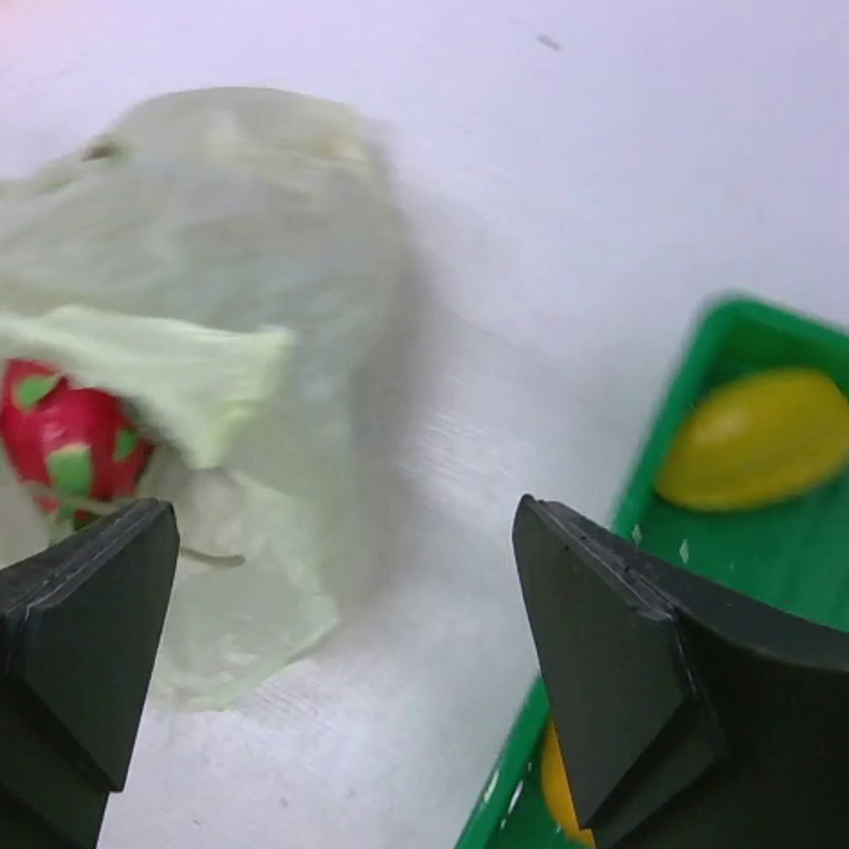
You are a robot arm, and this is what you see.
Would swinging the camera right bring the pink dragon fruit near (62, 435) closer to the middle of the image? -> no
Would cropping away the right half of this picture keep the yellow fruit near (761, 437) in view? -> no
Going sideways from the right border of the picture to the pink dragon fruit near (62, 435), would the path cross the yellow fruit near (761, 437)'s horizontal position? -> yes
